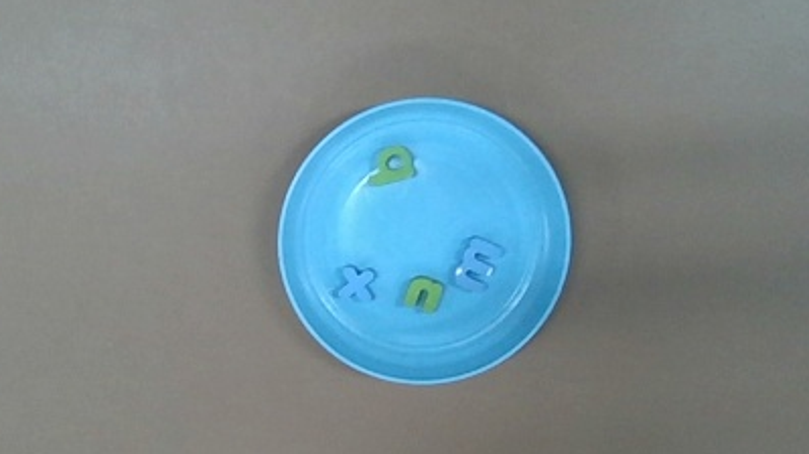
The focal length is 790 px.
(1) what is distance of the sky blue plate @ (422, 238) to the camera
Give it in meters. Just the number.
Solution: 0.559
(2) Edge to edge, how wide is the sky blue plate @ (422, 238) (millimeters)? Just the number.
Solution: 200
